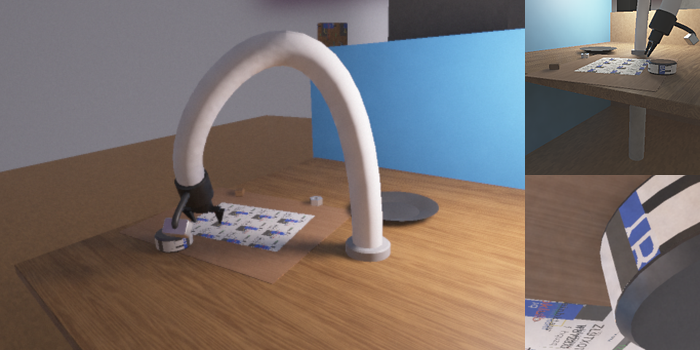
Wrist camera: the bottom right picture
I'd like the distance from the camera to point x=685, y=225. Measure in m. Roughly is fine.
Around 0.09 metres.
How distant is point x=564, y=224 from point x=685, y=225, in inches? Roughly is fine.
Looks like 2 inches.
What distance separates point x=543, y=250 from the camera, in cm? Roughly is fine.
13 centimetres from the camera.
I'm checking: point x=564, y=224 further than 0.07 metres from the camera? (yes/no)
Yes
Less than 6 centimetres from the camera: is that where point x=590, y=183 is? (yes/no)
No
